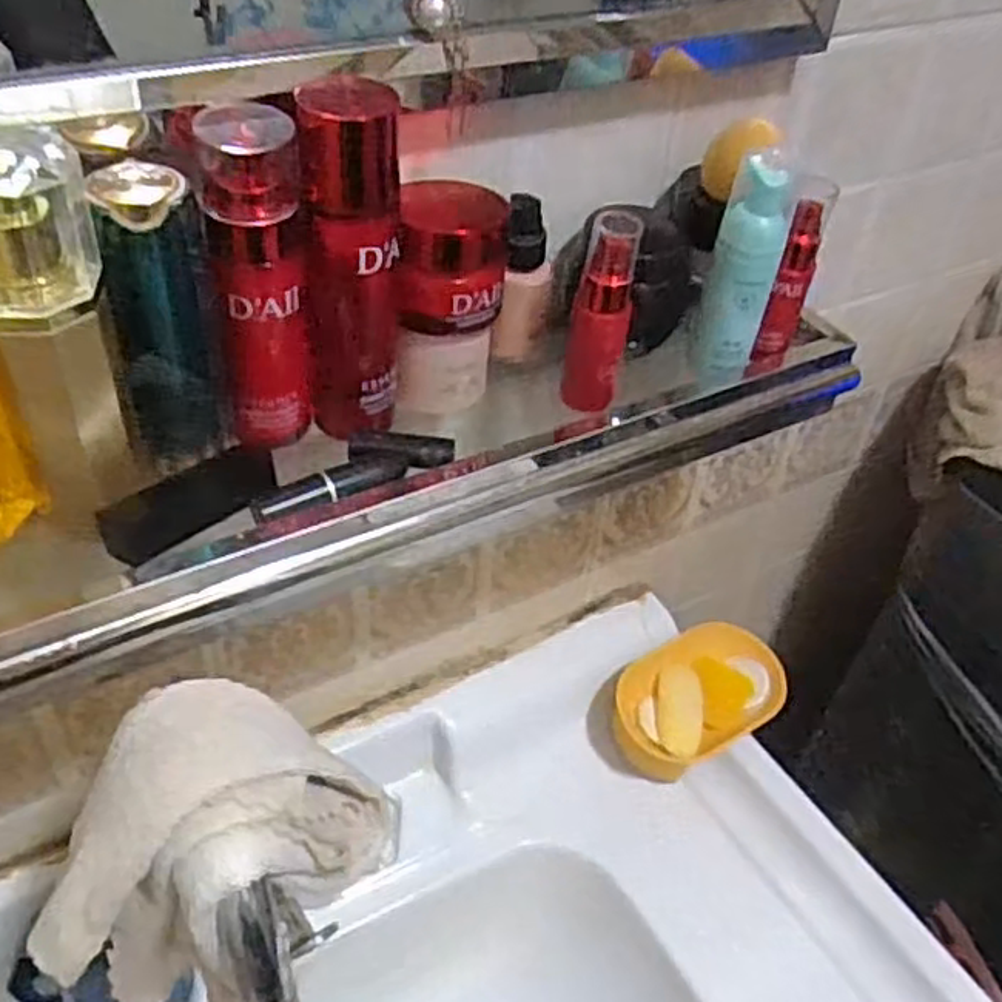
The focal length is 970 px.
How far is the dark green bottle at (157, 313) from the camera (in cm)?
39.3
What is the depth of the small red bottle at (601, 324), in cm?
48.2
